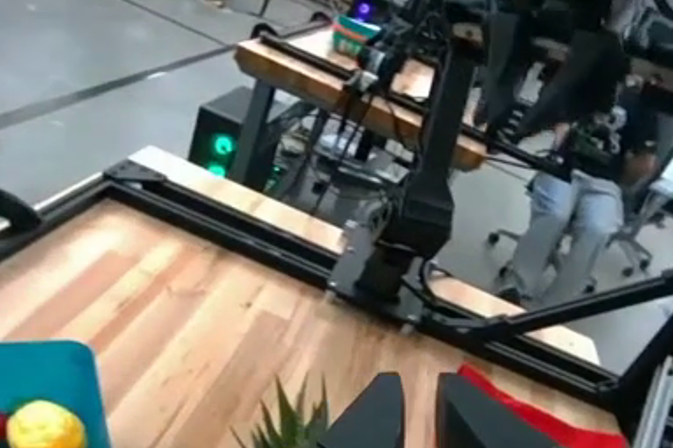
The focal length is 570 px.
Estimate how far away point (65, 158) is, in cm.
251.9
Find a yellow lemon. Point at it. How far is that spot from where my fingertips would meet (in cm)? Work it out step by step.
Where the fingertips would meet: at (429, 403), depth ~ 11.0 cm
Yellow lemon: at (46, 431), depth ~ 38.3 cm
Forward = object depth - fingertip depth = 38.3 - 11.0 = 27.3 cm
Right of the fingertips ~ -23.4 cm
Down from the fingertips ~ 6.7 cm
Total distance = sqrt(forward**2 + right**2 + down**2) = sqrt(27.3**2 + (-23.4)**2 + 6.7**2) = 36.6 cm
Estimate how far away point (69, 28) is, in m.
3.836
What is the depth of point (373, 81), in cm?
172.7
